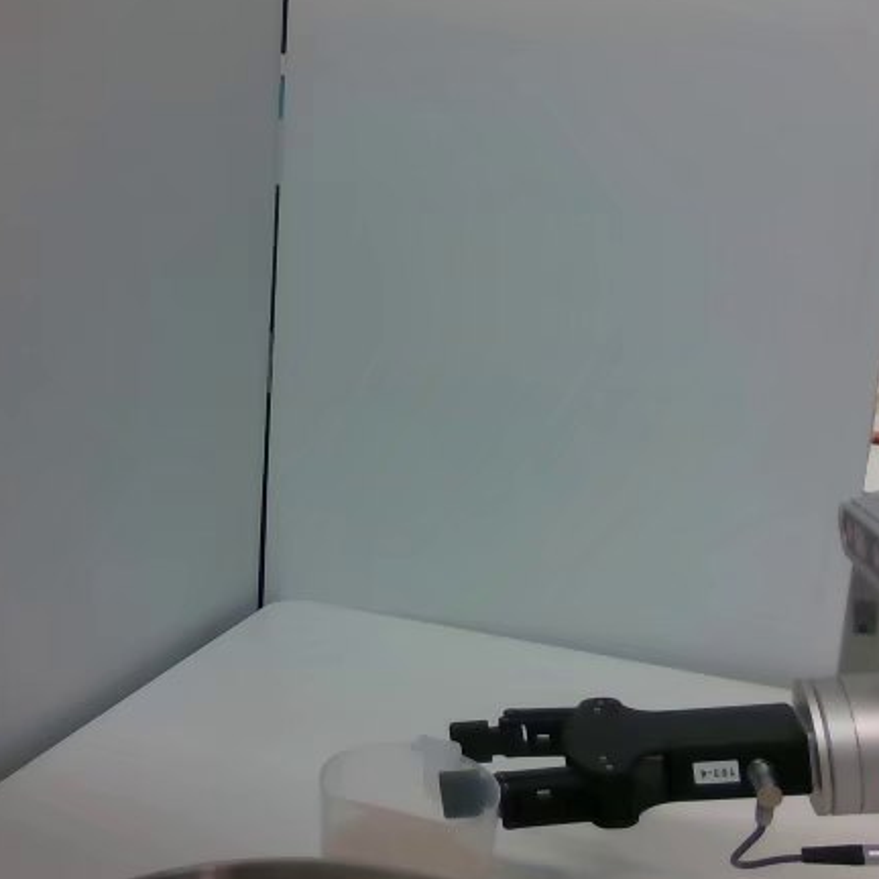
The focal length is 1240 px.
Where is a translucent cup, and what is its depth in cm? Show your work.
Pixel: (393, 827)
Opposite edges: (321, 786), (497, 821)
Size in the image = sqrt((497 - 321)^2 + (821 - 786)^2) = 179 px
Actual size ≈ 7.1 cm
Depth = focal length * actual size / size in the image = 1240 * 7.1 / 179 = 49.2 cm
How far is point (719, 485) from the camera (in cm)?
81.3
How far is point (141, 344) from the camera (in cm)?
73.7
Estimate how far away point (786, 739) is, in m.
0.500
